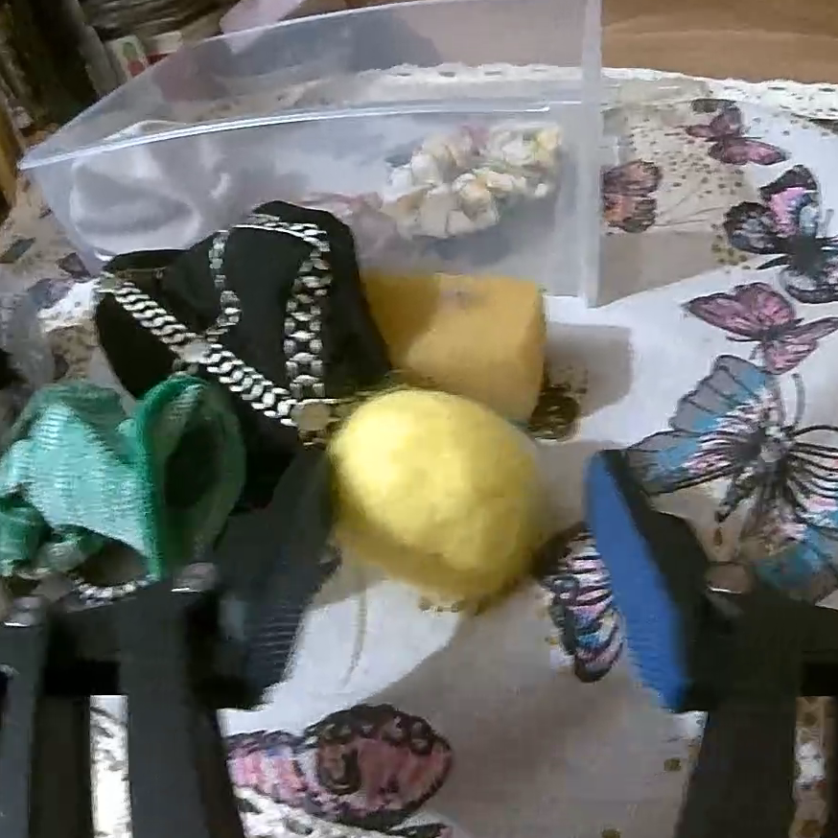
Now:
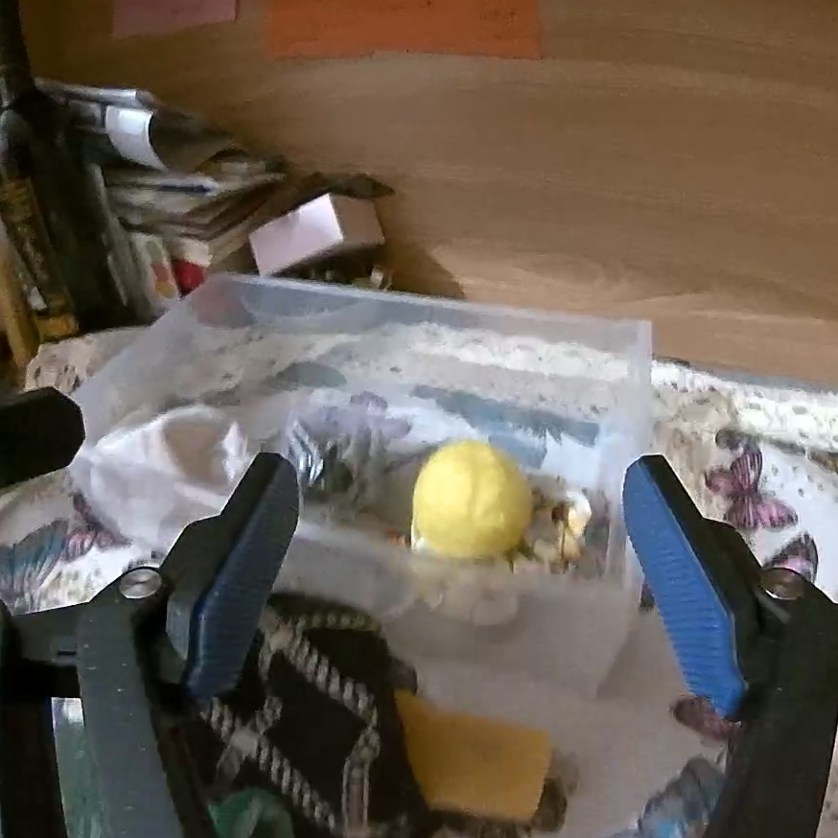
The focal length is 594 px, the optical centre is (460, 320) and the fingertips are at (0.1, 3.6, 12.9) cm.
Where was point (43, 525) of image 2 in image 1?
[28, 287]
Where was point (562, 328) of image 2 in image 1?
[513, 7]
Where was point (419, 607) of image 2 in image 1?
[393, 242]
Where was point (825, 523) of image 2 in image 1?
[817, 155]
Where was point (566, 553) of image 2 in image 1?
[542, 165]
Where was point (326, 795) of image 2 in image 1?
[278, 374]
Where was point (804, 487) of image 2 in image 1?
[789, 129]
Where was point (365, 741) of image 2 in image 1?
[316, 313]
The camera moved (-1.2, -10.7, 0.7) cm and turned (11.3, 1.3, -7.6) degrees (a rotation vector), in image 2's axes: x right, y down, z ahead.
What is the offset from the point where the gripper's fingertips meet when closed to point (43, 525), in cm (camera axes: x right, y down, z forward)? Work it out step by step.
Match in image 1: (28, 287)
Lens distortion: too large to triangulate
Estimated depth: about 24.5 cm
Right of the camera: about -22.2 cm
Down from the camera: about 11.0 cm
From the fingertips = (right, down, depth) - fingertips = (-22.2, 11.0, 24.5) - (0.1, 3.6, 12.9) = (-22.3, 7.4, 11.6) cm
Is that point where the fingertips would close? no
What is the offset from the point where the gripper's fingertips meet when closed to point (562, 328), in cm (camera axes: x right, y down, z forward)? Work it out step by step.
Match in image 1: (513, 7)
Lens distortion: too large to triangulate
Estimated depth: about 29.7 cm
Right of the camera = (x - centre x) * depth / focal length = (562 - 460) * 29.7 / 594 = 5.1 cm
Down from the camera = (y - centre y) * depth / focal length = (328 - 320) * 29.7 / 594 = 0.4 cm
From the fingertips = (right, down, depth) - fingertips = (5.1, 0.4, 29.7) - (0.1, 3.6, 12.9) = (5.0, -3.2, 16.8) cm
Is that point where the fingertips would close? no
